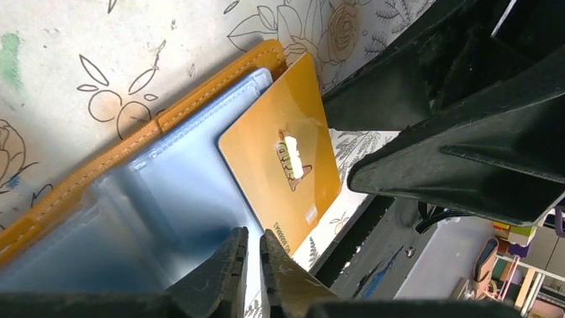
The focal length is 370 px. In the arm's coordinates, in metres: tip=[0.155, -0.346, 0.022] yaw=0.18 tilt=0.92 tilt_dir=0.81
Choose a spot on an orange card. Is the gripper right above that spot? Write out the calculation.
Orange card: at (277, 146)
Going straight down, the gripper lands at: (247, 234)
Error right in the image ≈ 0.014 m
Error up in the image ≈ 0.036 m
Image right, in the arm's axes = (cos(yaw), sin(yaw)) = (cos(0.18), sin(0.18)) = (0.984, 0.179)
Image up, in the arm's axes = (-sin(yaw), cos(yaw)) = (-0.179, 0.984)
Move = error right × image right + error up × image up = 0.014 × (0.984, 0.179) + 0.036 × (-0.179, 0.984) = (0.007, 0.038) m
Target = tip + move = (0.155, -0.346) + (0.007, 0.038) = (0.162, -0.308) m
Length of the move = √(0.007² + 0.038²) = 0.039 m
Lined up (within 0.02 m)? 0.039 ≥ 0.02, so no
